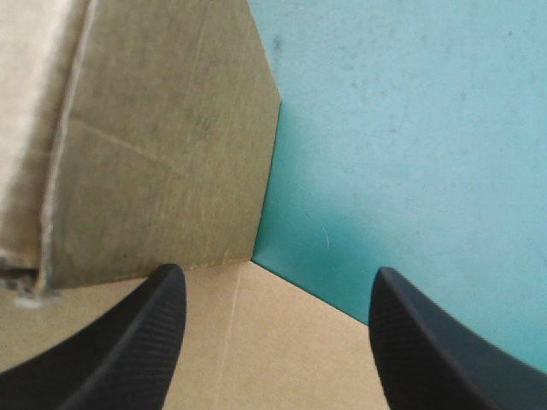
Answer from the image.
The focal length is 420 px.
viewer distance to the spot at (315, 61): 25 centimeters
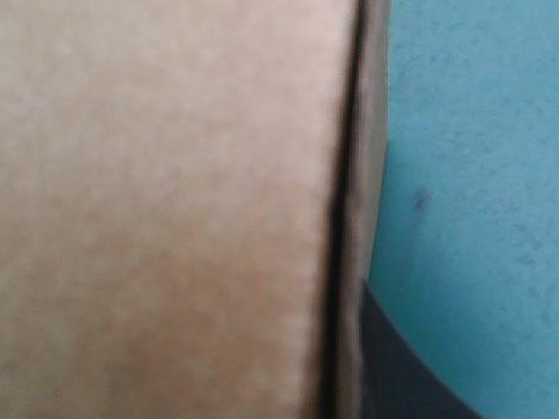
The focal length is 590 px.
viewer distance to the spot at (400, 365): 9 centimeters
